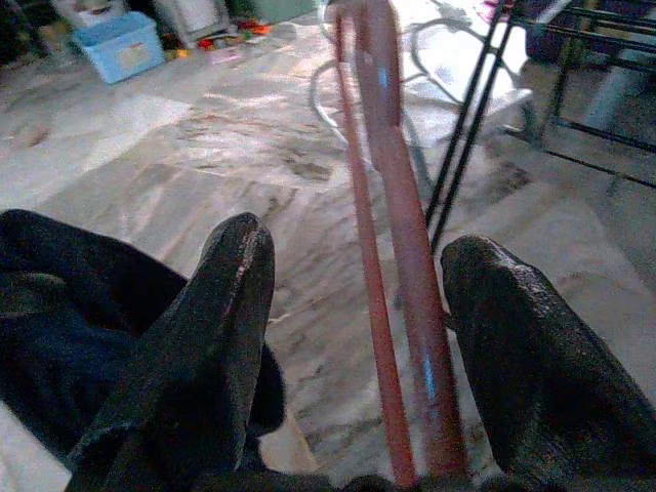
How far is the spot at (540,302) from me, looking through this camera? 2.6 inches
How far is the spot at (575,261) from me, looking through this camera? 36.3 inches
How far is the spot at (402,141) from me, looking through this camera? 5.0 inches
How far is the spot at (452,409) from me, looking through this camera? 3.4 inches
